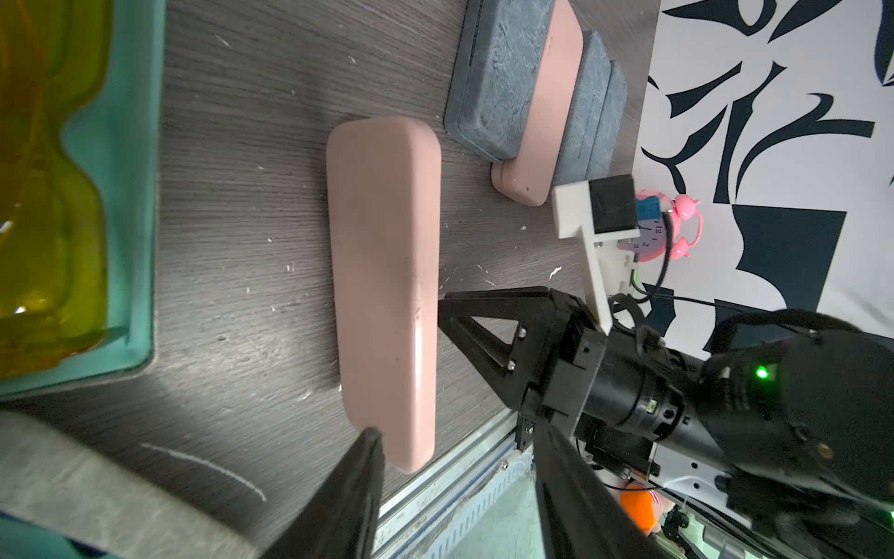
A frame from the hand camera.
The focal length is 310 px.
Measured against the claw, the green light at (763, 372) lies right.
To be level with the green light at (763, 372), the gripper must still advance 36 millimetres.
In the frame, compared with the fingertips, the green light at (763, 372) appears higher.
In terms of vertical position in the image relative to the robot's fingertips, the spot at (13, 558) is further down.
